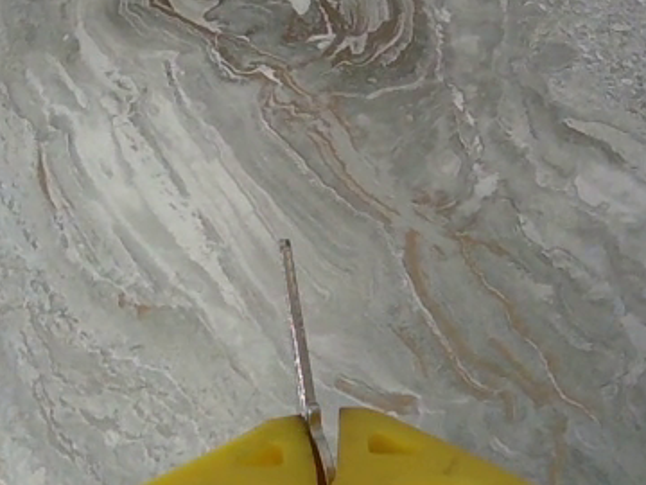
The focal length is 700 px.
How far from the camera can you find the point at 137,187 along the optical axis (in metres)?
0.236

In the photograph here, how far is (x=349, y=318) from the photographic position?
8.28 inches

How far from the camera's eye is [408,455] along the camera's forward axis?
0.265 ft

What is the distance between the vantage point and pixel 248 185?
23.0 centimetres

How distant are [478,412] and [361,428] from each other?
117mm

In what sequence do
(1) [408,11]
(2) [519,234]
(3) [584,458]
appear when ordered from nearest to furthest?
(3) [584,458] → (2) [519,234] → (1) [408,11]

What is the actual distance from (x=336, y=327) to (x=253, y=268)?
0.032 metres

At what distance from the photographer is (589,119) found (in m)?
0.217

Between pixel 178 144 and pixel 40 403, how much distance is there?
0.306 ft

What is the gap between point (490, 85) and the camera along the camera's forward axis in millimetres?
227

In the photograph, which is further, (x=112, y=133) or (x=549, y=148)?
(x=112, y=133)

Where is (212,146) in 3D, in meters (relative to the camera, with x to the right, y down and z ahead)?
(-0.038, -0.033, 0.237)

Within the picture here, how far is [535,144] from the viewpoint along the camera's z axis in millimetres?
218

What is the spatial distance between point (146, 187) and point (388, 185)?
0.082m

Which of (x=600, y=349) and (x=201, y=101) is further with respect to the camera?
(x=201, y=101)

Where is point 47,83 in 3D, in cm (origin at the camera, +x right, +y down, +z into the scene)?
(-10.3, -6.0, 25.7)

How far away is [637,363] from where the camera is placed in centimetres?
19.3
